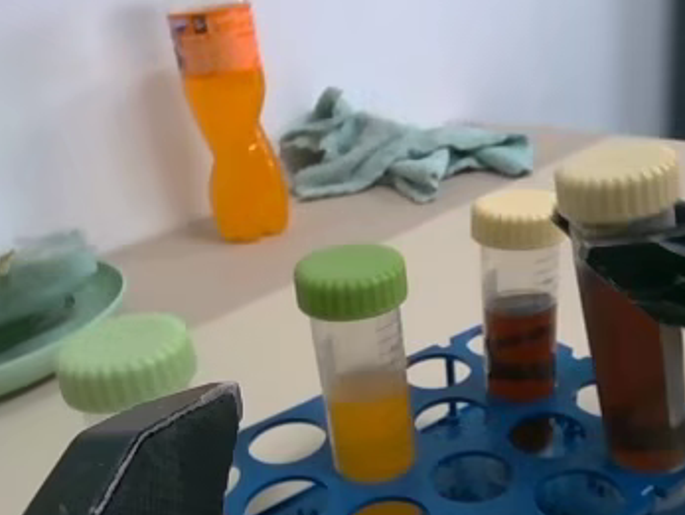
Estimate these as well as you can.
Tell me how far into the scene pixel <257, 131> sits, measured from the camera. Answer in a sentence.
It's 0.645 m away.

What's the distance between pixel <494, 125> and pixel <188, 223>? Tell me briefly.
Around 0.390 m, point to point.

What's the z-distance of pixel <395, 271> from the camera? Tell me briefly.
About 0.231 m.

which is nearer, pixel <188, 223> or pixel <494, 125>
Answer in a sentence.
The closer one is pixel <188, 223>.

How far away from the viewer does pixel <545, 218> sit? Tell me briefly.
Looks like 0.253 m.

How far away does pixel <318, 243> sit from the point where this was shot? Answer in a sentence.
It's roughly 0.628 m from the lens.

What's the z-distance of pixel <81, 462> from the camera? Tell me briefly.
Depth: 0.073 m.

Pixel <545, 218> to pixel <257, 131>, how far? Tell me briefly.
Around 0.423 m.

